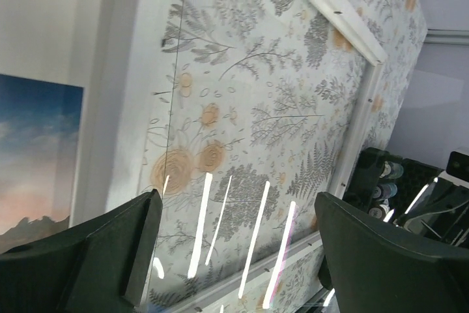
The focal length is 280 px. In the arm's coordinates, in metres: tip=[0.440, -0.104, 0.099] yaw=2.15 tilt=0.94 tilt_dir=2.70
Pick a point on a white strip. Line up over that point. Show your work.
White strip: pixel (197, 249)
Where the gripper would land: (148, 152)
Error right in the picture ~ 0.038 m
Error up in the picture ~ -0.117 m
Picture right, in the arm's axes = (cos(yaw), sin(yaw)) = (cos(2.15), sin(2.15)) = (-0.547, 0.837)
Picture up, in the arm's axes = (-sin(yaw), cos(yaw)) = (-0.837, -0.547)
Move = error right * picture right + error up * picture up = 0.038 * (-0.547, 0.837) + (-0.117) * (-0.837, -0.547) = (0.077, 0.096) m
Target = tip + move = (0.440, -0.104) + (0.077, 0.096) = (0.517, -0.008) m
Distance to move = sqrt(0.077**2 + 0.096**2) = 0.123 m
Lined up already (within 0.02 m)? 0.123 >= 0.02, so no
